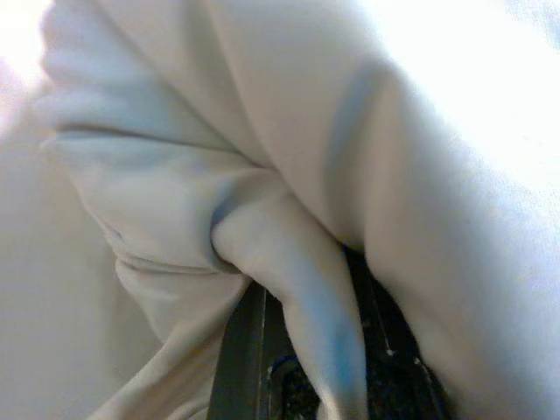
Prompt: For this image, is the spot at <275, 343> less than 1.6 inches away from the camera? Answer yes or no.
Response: No

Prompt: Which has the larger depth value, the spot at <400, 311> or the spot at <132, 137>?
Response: The spot at <132, 137>

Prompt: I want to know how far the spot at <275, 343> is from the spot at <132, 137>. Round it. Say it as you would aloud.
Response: Two inches

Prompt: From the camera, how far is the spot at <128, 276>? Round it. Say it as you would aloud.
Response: Four inches

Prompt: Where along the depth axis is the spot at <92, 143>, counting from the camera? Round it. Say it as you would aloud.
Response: Three inches

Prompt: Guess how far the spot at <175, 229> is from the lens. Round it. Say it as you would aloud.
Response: Three inches

